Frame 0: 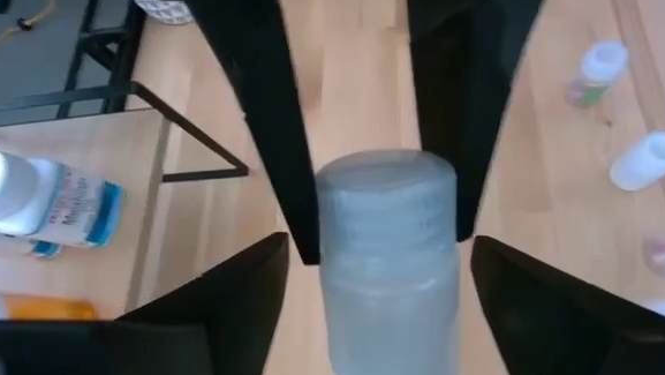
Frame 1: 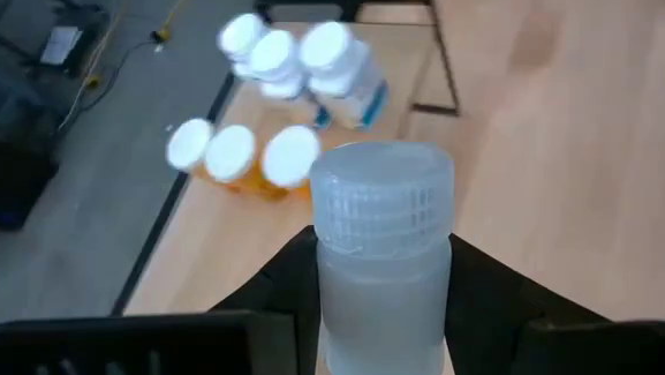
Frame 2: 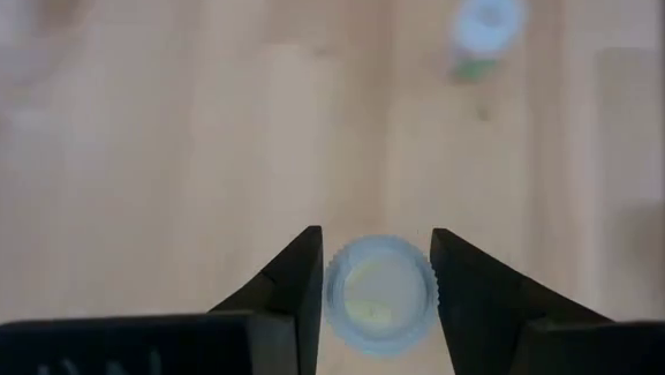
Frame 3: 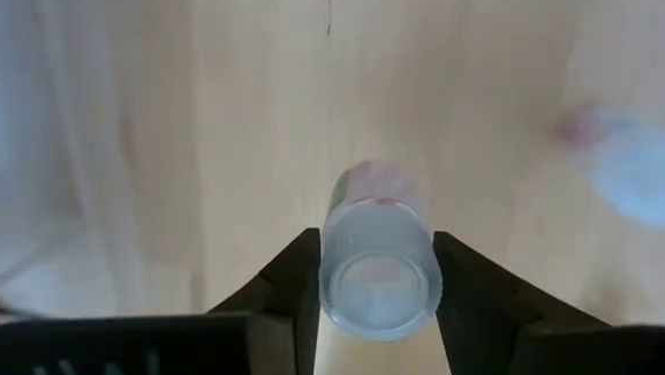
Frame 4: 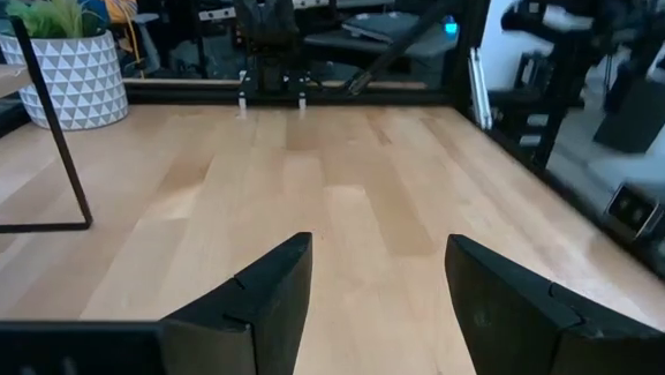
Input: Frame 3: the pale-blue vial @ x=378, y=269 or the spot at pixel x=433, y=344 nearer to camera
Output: the pale-blue vial @ x=378, y=269
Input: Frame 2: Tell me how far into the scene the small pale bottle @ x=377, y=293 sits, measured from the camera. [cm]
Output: 10.1 cm
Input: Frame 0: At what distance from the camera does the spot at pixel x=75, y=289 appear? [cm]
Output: 27.8 cm
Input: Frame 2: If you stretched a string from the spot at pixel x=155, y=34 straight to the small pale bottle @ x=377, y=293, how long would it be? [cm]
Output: 27.6 cm
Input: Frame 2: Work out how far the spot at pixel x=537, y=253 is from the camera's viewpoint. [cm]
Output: 24.0 cm
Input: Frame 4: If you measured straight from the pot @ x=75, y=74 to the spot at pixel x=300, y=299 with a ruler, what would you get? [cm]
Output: 58.2 cm
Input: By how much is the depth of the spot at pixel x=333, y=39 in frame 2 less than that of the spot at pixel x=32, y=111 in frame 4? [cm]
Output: 27.5 cm
